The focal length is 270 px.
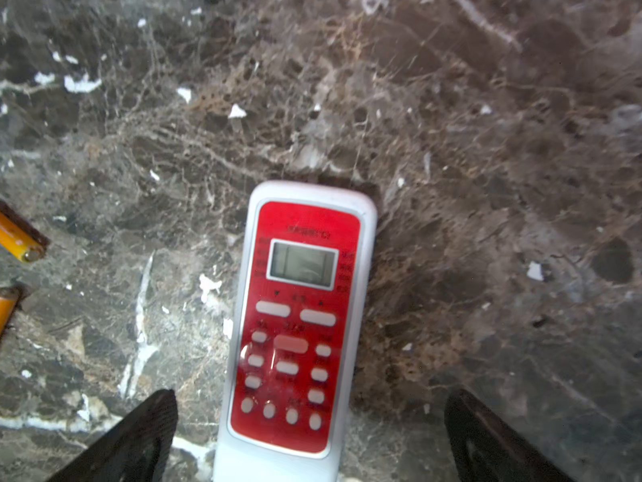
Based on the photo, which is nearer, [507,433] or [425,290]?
[507,433]

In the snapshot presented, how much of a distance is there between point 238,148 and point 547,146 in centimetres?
13.6

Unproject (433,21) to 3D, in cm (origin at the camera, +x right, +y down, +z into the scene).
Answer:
(4.9, -9.0, 12.3)

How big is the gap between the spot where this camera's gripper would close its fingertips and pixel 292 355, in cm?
2.3

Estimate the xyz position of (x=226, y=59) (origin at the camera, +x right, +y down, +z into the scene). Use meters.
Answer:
(-0.046, -0.081, 0.130)

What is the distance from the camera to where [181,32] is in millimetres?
132

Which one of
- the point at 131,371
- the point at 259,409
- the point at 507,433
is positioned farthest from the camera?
the point at 131,371

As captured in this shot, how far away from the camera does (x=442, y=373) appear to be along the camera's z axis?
12.2cm

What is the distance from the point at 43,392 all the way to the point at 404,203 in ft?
0.69

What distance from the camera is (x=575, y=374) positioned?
117 millimetres

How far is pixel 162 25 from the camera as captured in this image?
0.13 meters

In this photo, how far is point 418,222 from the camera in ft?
0.41

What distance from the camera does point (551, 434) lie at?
4.62 inches

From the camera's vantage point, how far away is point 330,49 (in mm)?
127

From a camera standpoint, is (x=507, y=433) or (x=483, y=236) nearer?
(x=507, y=433)

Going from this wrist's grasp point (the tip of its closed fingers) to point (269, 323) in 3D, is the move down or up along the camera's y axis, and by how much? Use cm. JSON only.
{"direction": "up", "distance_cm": 2.1}

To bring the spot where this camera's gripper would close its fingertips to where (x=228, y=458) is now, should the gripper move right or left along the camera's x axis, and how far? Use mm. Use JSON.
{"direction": "left", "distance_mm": 36}

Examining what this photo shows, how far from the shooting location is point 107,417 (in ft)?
0.44

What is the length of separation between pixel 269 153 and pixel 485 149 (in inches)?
3.77

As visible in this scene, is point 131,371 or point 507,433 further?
point 131,371

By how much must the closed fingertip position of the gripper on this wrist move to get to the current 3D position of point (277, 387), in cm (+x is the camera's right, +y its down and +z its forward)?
(-1.3, 0.5, 2.0)

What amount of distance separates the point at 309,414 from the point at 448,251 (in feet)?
0.29

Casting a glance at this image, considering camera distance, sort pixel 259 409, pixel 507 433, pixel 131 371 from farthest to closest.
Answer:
pixel 131 371, pixel 259 409, pixel 507 433

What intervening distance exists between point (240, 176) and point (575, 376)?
0.17 metres

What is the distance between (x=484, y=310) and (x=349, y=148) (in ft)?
0.29

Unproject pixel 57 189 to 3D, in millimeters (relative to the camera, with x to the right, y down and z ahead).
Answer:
(-140, -25, 137)

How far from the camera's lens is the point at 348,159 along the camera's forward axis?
126mm
